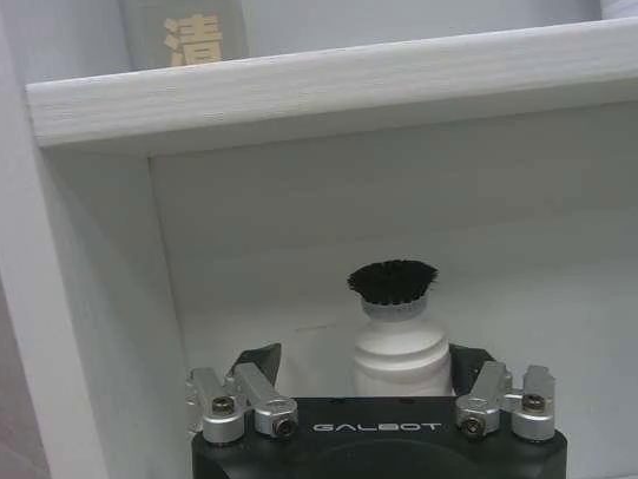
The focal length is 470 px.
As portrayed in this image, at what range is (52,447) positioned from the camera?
14.2 cm

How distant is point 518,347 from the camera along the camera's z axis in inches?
9.47

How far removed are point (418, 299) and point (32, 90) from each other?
137mm

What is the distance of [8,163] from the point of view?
12.9 centimetres

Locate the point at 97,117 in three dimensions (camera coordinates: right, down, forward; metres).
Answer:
(-0.062, -0.034, 0.132)

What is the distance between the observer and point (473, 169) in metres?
0.227

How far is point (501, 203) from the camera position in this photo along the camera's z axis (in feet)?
0.753

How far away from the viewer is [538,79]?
5.41 inches

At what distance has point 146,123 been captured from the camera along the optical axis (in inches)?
5.25

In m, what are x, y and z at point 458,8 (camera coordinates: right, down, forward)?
(0.066, -0.108, 0.216)

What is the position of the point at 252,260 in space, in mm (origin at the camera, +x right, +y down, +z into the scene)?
(-33, 10, 232)

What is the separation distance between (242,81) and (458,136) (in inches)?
5.03

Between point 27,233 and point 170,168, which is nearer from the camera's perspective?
point 27,233

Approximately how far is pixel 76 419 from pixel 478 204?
191 mm

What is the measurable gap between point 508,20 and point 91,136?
0.189m

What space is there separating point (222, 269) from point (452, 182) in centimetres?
12.2

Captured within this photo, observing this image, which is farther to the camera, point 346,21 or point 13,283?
point 346,21

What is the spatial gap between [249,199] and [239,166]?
0.054 ft

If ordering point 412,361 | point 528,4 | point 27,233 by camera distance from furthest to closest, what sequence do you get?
point 528,4 > point 412,361 > point 27,233

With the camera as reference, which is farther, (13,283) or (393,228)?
(393,228)

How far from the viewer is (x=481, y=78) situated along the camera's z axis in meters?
0.136

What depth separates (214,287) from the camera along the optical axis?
0.234 meters

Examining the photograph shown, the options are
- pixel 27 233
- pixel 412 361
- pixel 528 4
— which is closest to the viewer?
pixel 27 233
